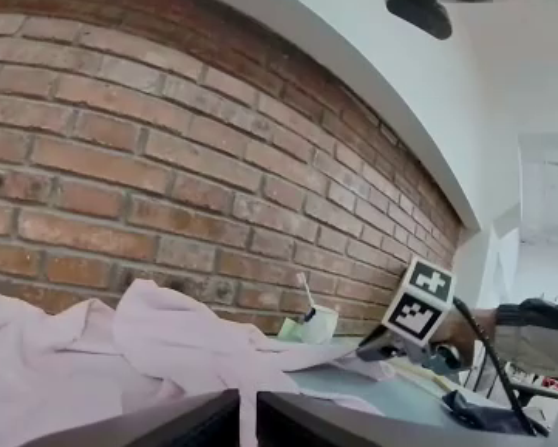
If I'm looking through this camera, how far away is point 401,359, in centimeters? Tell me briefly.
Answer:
Close to 53.5 cm.
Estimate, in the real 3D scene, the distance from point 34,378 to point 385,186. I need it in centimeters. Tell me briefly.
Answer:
About 93.4 cm.
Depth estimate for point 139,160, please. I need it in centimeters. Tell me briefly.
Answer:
It's roughly 36.0 cm from the lens.
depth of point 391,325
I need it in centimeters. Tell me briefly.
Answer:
Approximately 28.2 cm.
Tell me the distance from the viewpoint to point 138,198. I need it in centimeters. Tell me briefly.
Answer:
It's 35.6 cm away.
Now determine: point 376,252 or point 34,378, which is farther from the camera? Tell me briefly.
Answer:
I think point 376,252.
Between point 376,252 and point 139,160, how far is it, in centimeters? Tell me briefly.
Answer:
Roughly 70.9 cm.
